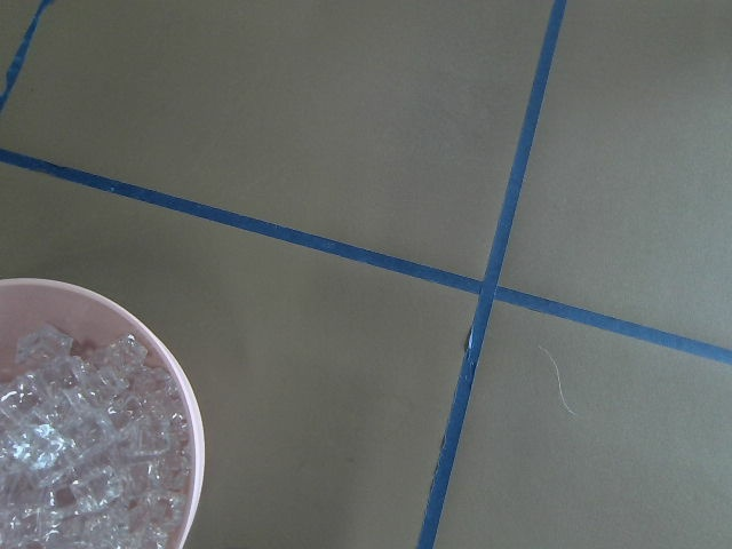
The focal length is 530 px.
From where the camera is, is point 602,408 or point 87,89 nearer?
point 602,408

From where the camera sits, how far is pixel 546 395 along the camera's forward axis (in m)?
0.365

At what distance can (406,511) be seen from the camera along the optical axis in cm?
35.1

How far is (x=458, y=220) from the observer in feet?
1.281

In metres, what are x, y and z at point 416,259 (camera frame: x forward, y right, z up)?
(0.385, 0.036, 0.010)

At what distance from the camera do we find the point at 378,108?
0.408 meters

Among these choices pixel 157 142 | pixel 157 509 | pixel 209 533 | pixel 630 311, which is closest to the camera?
pixel 157 509

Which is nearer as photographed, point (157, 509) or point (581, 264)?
point (157, 509)

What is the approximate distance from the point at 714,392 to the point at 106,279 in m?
0.436

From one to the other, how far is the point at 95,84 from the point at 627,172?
0.415 meters

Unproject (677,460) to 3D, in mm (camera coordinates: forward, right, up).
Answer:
(357, 210, -127)

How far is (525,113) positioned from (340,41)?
0.512 ft

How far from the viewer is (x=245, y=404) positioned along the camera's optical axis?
365 millimetres

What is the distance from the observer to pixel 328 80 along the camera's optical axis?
41.3 cm

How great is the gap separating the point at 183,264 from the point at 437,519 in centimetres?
25.0

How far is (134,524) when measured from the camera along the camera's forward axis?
31.1 centimetres

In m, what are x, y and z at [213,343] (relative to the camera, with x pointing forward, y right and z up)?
(0.373, -0.109, -0.050)

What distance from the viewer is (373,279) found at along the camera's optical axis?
15.03 inches

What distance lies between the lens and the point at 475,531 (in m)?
0.349

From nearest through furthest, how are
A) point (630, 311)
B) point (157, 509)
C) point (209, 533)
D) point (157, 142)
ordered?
1. point (157, 509)
2. point (209, 533)
3. point (630, 311)
4. point (157, 142)

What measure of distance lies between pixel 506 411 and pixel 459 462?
0.047 m

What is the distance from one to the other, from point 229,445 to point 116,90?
0.284 meters

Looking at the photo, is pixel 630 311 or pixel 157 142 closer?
pixel 630 311
